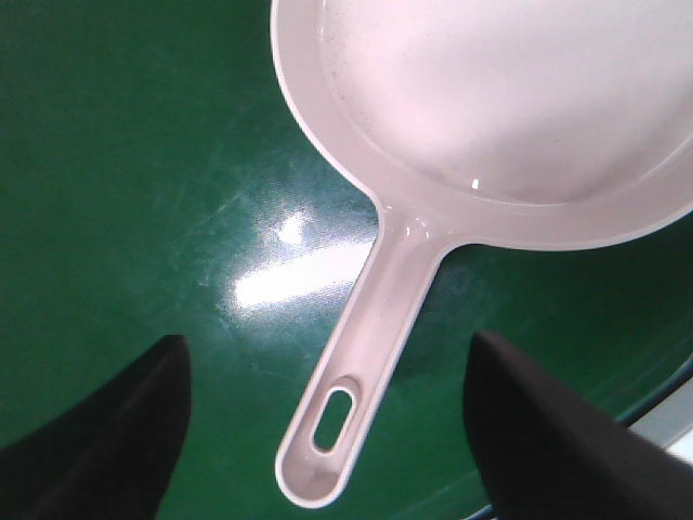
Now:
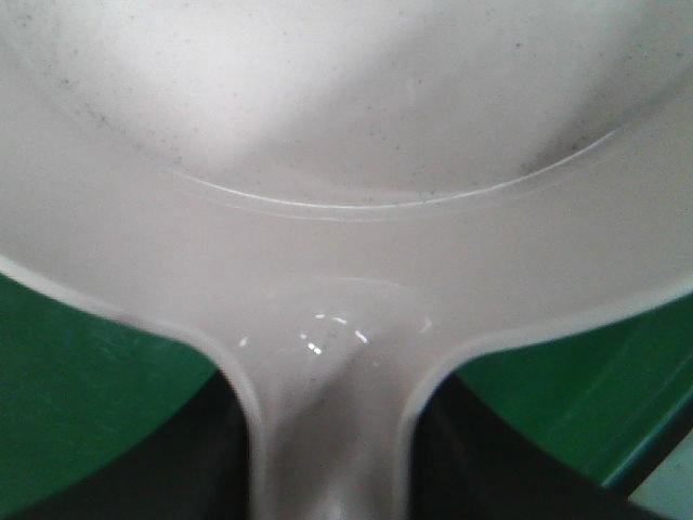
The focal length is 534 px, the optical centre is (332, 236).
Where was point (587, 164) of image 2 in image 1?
[611, 209]
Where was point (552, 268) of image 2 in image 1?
[575, 238]
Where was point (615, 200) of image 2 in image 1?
[617, 219]
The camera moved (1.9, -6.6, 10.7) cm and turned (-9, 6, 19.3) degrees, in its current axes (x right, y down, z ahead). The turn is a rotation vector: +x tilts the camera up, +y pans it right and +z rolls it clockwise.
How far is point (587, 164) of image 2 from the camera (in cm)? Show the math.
Same point in image 1: (611, 209)
Lens distortion: small
Corrected for the turn = (611, 209) rotated by (9, -6, -19.3) degrees = (514, 47)
Parallax in y = 47 - 164 = -117 px
Pixels from centre = 47 - 236 = -189 px
Depth = (focal length × move down - pixels from centre × move ahead) / parallax = (534 × (-6.6) - (-189) × 10.7) / (-117) = (-3524.4 - (-2022.3)) / (-117) = -1502.1 / (-117) = 12.8 cm
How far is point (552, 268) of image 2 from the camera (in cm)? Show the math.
Same point in image 1: (575, 238)
Lens distortion: small
Corrected for the turn = (575, 238) rotated by (9, -6, -19.3) degrees = (489, 86)
Parallax in y = 86 - 268 = -182 px
Pixels from centre = 86 - 236 = -150 px
Depth = (focal length × move down - pixels from centre × move ahead) / parallax = (534 × (-6.6) - (-150) × 10.7) / (-182) = (-3524.4 - (-1605)) / (-182) = -1919.4 / (-182) = 10.5 cm
